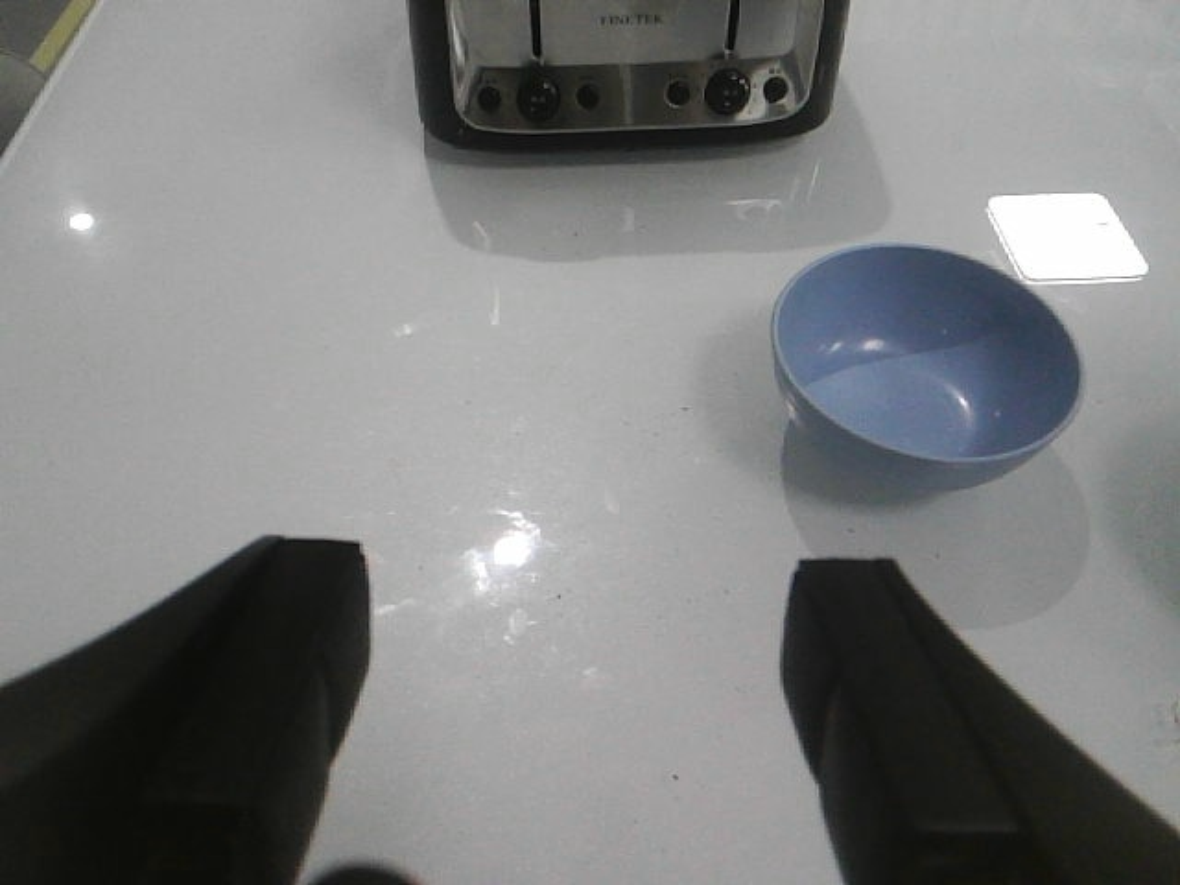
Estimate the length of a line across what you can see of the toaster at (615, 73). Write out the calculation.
Real size ≈ 25.9 cm
Opposite edges: (415, 73), (836, 73)
Size in pixels = 836 - 415 = 421 px
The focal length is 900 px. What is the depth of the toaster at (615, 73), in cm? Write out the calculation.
Depth = focal length × real size / size in pixels = 900 × 25.9 / 421 = 55.4 cm
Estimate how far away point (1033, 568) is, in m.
0.40
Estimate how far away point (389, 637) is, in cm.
37.4
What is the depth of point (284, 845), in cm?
8.3
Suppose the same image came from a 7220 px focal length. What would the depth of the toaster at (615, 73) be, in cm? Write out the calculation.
Depth = focal length × real size / size in pixels = 7220 × 25.9 / 421 = 444.2 cm
